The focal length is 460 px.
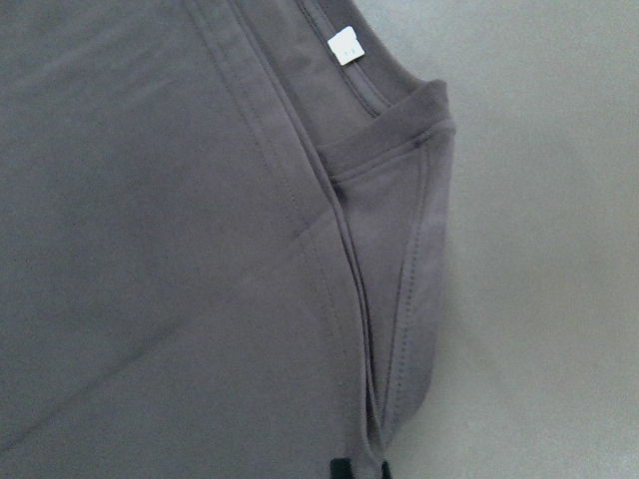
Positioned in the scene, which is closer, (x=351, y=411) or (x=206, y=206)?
(x=351, y=411)

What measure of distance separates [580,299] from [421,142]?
0.340 ft

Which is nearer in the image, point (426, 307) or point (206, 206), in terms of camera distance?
point (426, 307)

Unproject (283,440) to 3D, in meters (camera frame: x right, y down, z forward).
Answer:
(-0.018, 0.094, 0.215)

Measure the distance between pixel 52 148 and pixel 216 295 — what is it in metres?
0.119

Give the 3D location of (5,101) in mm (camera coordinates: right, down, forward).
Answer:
(-170, -74, 247)

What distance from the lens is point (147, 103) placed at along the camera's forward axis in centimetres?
24.3

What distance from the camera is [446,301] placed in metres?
0.218

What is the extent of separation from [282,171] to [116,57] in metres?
0.110

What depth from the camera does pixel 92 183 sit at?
0.794 feet

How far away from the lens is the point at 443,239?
21.3 cm

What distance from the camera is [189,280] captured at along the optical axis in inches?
9.14

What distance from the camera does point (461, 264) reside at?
21.9 centimetres

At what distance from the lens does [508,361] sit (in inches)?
8.39

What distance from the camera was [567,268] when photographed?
0.706ft

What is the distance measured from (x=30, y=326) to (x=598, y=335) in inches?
10.91

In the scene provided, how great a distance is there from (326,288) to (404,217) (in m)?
0.050

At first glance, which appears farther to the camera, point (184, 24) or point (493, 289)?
point (184, 24)

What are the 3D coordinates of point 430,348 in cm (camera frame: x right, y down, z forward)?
(4.9, 5.0, 20.7)

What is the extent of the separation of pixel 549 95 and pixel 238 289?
0.179 m

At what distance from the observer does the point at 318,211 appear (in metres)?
0.224
